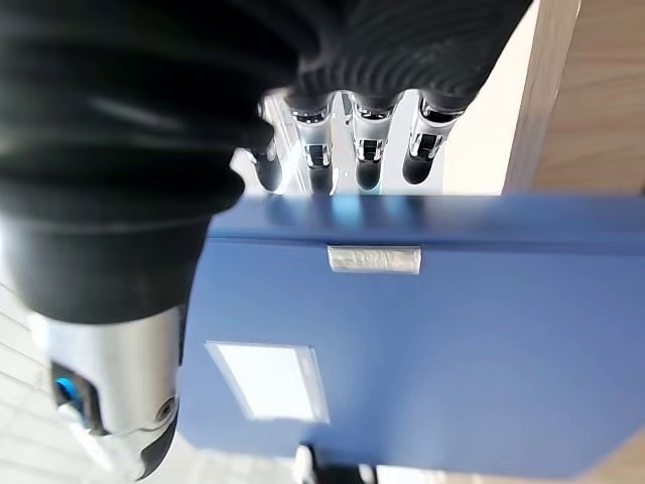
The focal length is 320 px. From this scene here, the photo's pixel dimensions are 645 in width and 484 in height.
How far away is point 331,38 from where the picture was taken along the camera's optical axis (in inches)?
2.40

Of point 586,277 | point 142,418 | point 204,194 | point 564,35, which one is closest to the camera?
point 204,194

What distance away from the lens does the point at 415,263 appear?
132 mm

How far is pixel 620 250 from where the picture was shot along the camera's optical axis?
11.3cm

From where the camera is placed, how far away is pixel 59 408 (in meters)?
0.083

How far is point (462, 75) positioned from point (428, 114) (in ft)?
0.141

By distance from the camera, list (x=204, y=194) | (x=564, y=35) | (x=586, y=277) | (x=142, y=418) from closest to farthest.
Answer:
1. (x=204, y=194)
2. (x=142, y=418)
3. (x=586, y=277)
4. (x=564, y=35)

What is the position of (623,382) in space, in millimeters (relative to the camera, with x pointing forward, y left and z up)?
(166, -168, -66)

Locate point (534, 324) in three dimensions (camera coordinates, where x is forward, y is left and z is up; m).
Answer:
(0.148, -0.106, -0.031)

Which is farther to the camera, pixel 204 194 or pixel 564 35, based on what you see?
pixel 564 35

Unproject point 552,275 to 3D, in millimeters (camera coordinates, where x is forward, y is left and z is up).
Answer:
(126, -97, -7)

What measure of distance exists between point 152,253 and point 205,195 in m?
0.015

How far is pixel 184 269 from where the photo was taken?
7.1 cm

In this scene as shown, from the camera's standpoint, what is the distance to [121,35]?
40mm

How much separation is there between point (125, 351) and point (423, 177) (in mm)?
162

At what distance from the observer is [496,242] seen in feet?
0.393

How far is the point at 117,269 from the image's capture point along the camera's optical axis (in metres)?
0.058

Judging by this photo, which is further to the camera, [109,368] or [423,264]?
[423,264]

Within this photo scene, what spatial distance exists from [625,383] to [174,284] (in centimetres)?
22.9

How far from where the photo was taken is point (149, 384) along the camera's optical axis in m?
0.083

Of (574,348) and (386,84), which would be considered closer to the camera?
(386,84)
